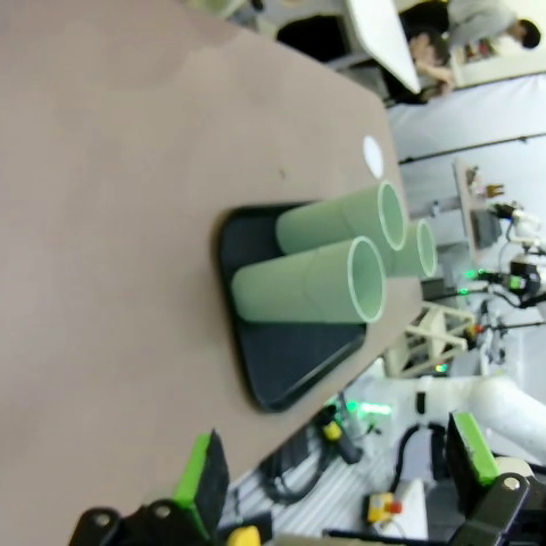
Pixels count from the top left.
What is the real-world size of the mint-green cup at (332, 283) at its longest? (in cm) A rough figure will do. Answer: 17 cm.
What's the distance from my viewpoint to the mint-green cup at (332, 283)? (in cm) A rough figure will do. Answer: 39 cm.
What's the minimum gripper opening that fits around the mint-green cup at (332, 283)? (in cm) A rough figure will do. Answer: 7 cm.
